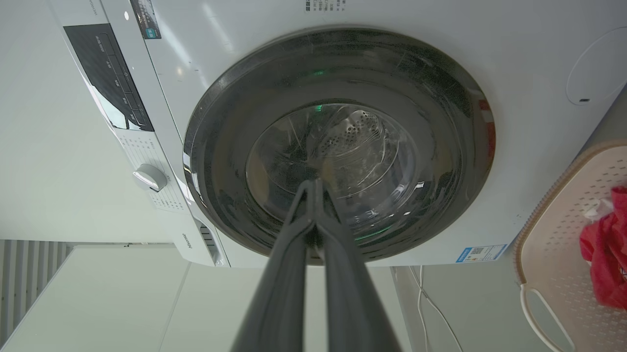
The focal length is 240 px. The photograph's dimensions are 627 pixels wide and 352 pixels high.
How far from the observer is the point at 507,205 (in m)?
0.487

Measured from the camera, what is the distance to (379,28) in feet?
0.958

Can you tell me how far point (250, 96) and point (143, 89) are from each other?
175 millimetres

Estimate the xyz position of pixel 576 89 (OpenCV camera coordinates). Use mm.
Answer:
(406, -128, 346)

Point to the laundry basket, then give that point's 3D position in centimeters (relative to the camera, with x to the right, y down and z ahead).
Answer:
(553, 244), at (43.4, 12.9, 41.0)

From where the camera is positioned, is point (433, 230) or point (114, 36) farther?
point (433, 230)

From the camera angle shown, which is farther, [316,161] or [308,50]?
[316,161]

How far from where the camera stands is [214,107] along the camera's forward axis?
0.307 m

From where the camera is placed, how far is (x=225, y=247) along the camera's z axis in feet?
1.793

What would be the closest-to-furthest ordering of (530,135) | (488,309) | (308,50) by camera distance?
(308,50), (530,135), (488,309)

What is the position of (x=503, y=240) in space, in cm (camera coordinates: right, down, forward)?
(45.4, 16.1, 55.6)

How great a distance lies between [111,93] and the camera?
35.3 centimetres

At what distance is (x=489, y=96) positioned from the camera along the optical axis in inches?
13.76

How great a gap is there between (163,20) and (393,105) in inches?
12.17

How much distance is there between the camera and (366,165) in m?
0.470

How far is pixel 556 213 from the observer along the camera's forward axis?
376mm

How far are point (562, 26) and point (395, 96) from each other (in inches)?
9.57

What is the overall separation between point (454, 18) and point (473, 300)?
0.845m
